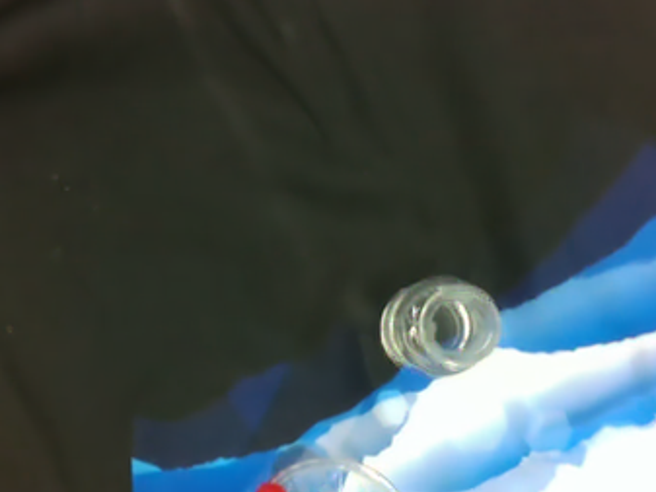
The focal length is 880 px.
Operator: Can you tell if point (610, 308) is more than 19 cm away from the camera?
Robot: yep
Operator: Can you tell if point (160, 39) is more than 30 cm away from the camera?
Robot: yep
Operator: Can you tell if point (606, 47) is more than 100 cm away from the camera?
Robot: nope
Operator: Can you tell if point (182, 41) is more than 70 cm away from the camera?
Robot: nope
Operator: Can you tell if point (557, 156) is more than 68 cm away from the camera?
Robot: nope
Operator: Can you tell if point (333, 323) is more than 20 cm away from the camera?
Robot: yep
